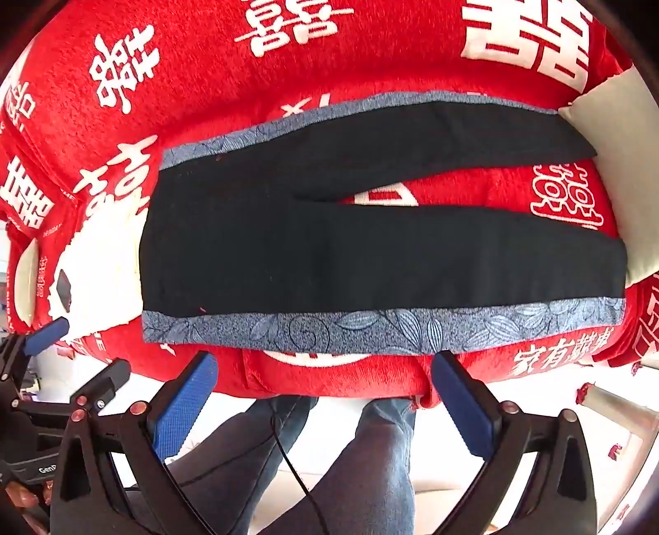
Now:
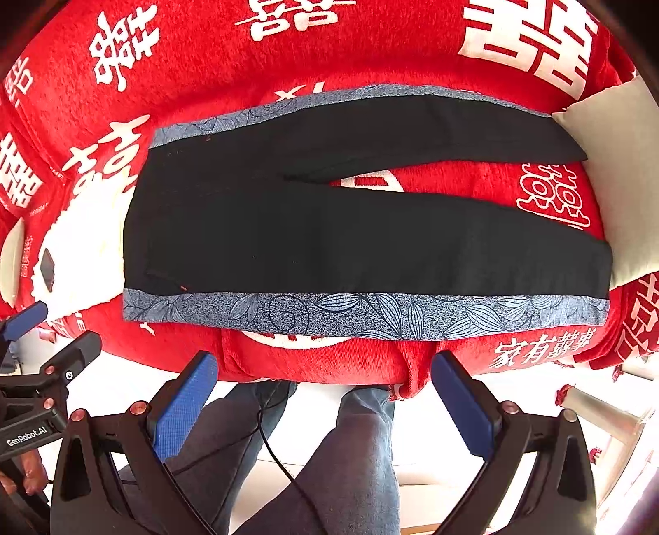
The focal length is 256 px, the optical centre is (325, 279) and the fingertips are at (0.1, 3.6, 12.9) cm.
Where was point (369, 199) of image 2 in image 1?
[381, 215]
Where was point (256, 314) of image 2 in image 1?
[276, 334]
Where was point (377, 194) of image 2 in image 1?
[388, 209]
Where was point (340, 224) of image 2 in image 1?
[355, 242]
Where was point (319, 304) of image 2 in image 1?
[339, 322]
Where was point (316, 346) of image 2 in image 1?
[338, 364]
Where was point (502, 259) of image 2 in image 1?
[517, 268]
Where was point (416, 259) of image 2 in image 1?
[432, 273]
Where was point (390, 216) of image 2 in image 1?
[403, 232]
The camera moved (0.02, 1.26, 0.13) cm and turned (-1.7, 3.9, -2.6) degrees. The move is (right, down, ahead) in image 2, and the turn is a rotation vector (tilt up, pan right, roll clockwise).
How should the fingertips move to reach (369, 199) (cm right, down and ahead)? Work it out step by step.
Match in image 1: (381, 215)
Lens distortion: too large to triangulate
Depth by eye ≈ 27.8 cm
Right of the camera ≈ 5.1 cm
Down from the camera ≈ -9.1 cm
Offset = (right, down, depth) − fingertips = (5.1, -9.1, 27.8) − (0.1, 3.6, 12.9) = (5.0, -12.7, 14.9) cm
Is that point where the fingertips would close? no
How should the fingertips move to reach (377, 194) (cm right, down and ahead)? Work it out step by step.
Match in image 1: (388, 209)
Lens distortion: too large to triangulate
Depth by eye ≈ 27.9 cm
Right of the camera ≈ 6.0 cm
Down from the camera ≈ -9.9 cm
Offset = (right, down, depth) − fingertips = (6.0, -9.9, 27.9) − (0.1, 3.6, 12.9) = (5.9, -13.5, 15.0) cm
Is that point where the fingertips would close? no
